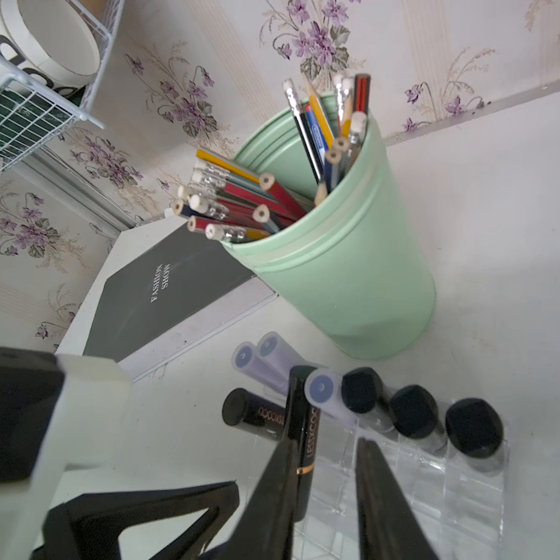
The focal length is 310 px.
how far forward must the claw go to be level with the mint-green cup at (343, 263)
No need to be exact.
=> 9 cm
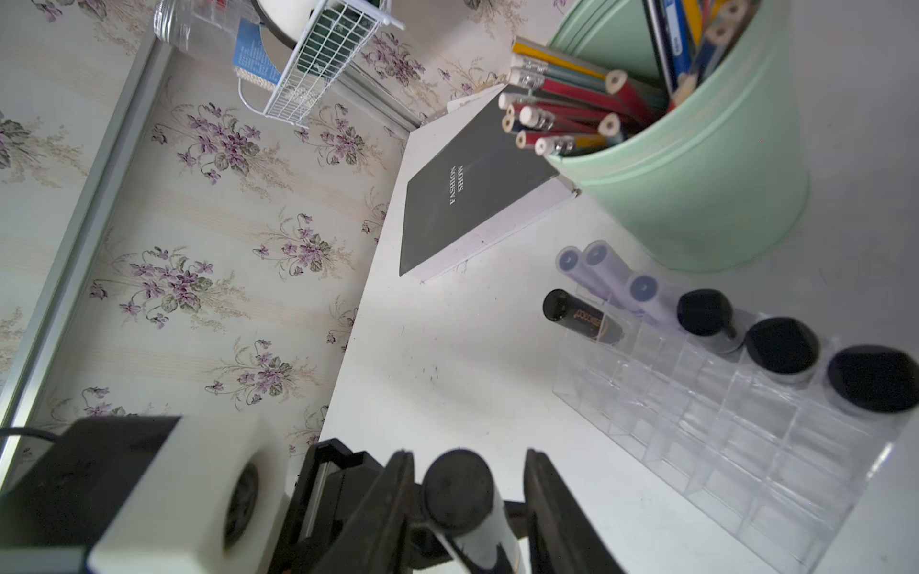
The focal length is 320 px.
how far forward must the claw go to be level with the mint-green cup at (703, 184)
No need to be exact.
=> 9 cm
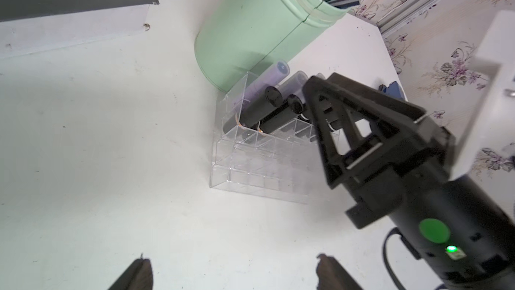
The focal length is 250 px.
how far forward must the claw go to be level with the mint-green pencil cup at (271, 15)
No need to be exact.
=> 17 cm
